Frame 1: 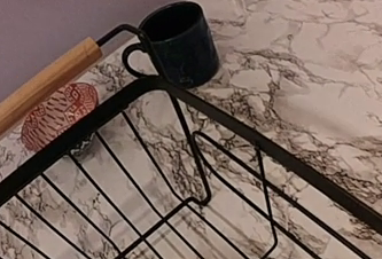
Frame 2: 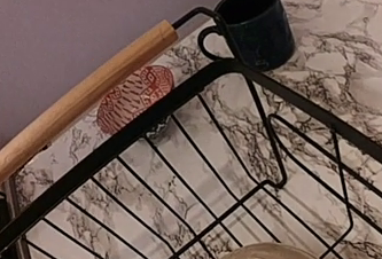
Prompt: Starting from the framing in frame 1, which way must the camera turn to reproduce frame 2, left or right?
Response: Left

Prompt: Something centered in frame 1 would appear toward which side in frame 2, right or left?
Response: Right

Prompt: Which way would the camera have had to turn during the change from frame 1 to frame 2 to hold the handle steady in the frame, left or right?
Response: Right

